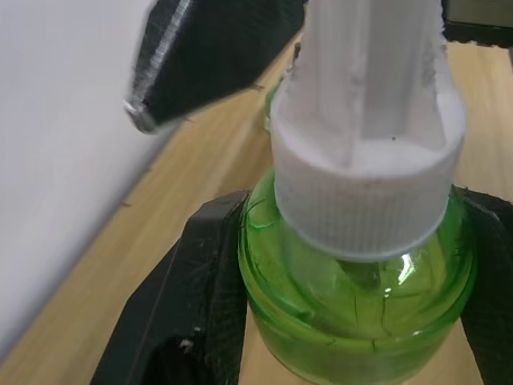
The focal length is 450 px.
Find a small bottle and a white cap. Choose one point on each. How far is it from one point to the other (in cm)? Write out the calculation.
Small bottle: pixel (357, 260), depth ≈ 6.4 cm
White cap: pixel (369, 116), depth ≈ 5.4 cm
Difference across the image ≈ 2.0 cm
Depth difference = 6.4 − 5.4 = 1.0 cm
Distance = √(difference across the image² + depth difference²) = √(2.0² + 1.0²) = 2.2 cm
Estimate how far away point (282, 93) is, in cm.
6.1
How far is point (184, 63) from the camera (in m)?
0.066
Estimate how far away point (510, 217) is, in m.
0.073
